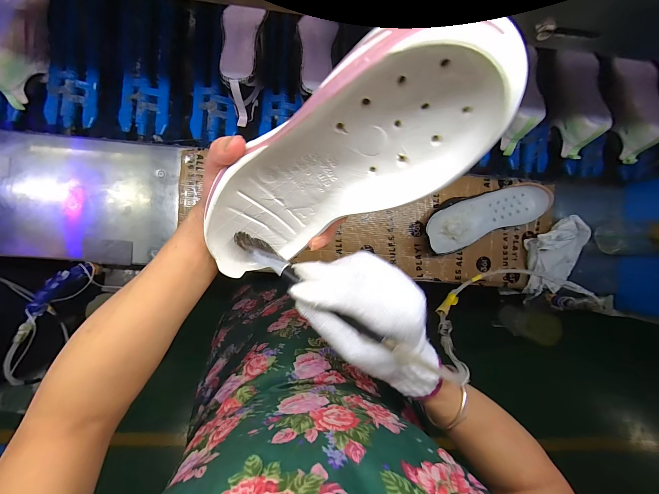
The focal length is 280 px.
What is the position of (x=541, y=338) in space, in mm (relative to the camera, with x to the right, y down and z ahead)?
(492, 213, 657)

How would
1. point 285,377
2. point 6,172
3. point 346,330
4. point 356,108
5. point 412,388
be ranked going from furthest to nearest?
point 6,172, point 285,377, point 412,388, point 346,330, point 356,108

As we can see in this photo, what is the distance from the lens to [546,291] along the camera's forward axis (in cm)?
60.8

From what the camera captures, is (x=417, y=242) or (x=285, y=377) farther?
(x=417, y=242)

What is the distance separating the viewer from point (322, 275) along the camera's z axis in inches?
9.08

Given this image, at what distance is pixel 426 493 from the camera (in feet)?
0.57

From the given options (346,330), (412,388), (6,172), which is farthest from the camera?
(6,172)

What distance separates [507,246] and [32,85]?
3.154ft

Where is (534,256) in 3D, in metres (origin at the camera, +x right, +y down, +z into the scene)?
(0.413, 0.019, 0.572)

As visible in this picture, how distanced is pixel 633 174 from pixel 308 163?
804 mm

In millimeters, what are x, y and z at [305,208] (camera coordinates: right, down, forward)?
(-20, -32, 233)

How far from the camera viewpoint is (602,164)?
61.8 cm

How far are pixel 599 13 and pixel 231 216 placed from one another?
73.0 centimetres

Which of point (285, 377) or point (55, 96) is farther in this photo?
point (55, 96)

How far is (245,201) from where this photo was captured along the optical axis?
230 mm

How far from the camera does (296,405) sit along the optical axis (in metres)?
0.24

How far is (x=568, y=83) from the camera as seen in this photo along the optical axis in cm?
57.7

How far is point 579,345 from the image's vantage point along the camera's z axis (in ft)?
2.39

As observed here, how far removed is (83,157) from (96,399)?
19.54 inches

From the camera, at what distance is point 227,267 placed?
27.1 cm

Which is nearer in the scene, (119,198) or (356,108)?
(356,108)

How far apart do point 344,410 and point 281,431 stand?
5.7cm

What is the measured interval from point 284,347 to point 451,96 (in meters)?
0.32
